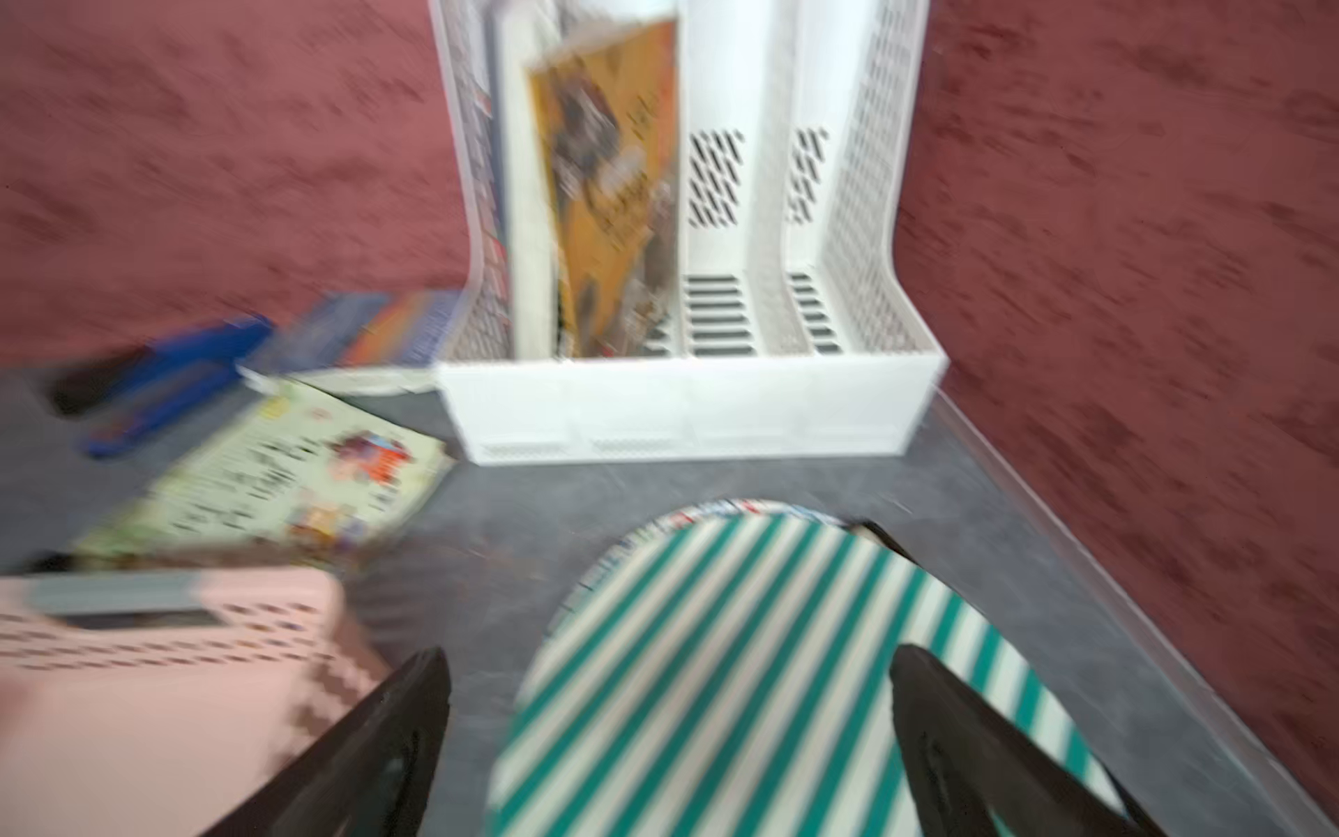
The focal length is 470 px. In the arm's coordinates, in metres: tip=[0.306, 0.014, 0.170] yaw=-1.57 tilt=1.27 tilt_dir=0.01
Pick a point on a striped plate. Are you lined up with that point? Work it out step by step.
Striped plate: pixel (704, 704)
Spot straight below the gripper: (677, 811)
Offset right in the picture ≈ 0.013 m
Offset up in the picture ≈ 0.037 m
Picture right, in the arm's axes = (cos(yaw), sin(yaw)) = (cos(-1.57), sin(-1.57)) = (0.001, -1.000)
Picture up, in the arm's axes = (-sin(yaw), cos(yaw)) = (1.000, 0.001)
Move = offset right * picture right + offset up * picture up = 0.013 * (0.001, -1.000) + 0.037 * (1.000, 0.001) = (0.037, -0.013) m
New position = tip + move = (0.306, 0.014) + (0.037, -0.013) = (0.343, 0.001) m
Distance to move = sqrt(0.037^2 + (-0.013)^2) = 0.039 m
Lined up (within 0.02 m)? 0.039 >= 0.02, so no
